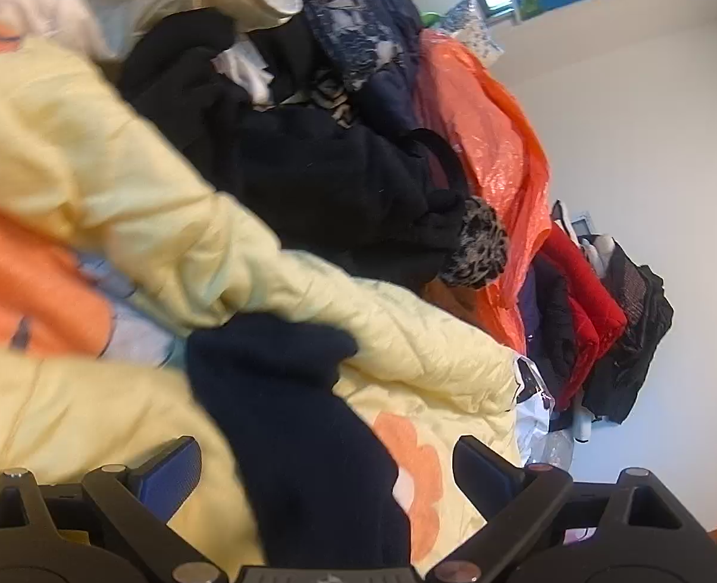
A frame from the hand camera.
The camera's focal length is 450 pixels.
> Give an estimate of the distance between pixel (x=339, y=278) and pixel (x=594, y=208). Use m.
2.299 m.
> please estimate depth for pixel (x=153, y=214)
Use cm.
13.8 cm.
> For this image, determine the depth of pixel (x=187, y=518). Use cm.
11.6 cm.
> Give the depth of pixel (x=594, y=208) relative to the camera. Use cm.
209.8 cm.
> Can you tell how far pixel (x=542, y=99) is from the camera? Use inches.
90.1 in.
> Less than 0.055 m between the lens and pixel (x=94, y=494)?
No.
